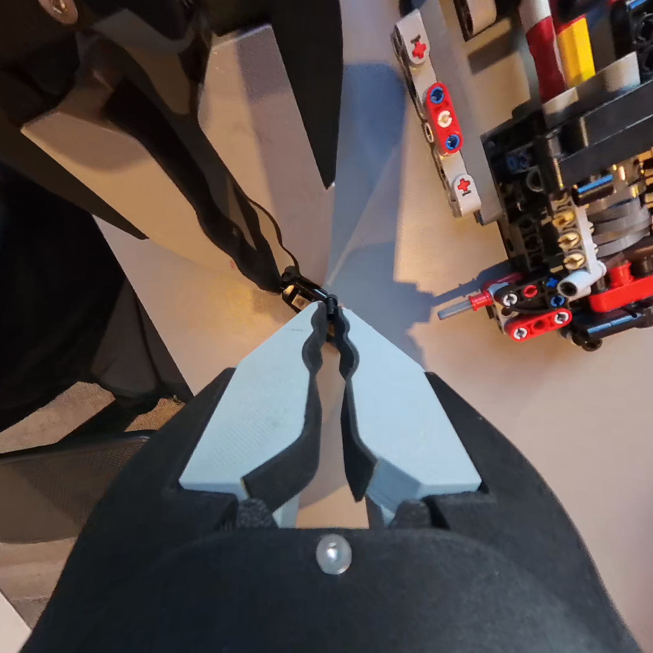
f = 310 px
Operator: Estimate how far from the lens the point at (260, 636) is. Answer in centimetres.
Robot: Approximately 4.0 cm
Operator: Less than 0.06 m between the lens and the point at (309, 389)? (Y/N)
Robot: N
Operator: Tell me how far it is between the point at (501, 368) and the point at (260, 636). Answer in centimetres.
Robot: Approximately 16.4 cm
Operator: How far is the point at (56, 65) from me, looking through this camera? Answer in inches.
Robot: Approximately 2.7 in
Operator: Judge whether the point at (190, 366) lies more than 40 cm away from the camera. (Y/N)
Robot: N
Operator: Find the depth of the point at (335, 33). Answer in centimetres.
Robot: Approximately 6.6 cm
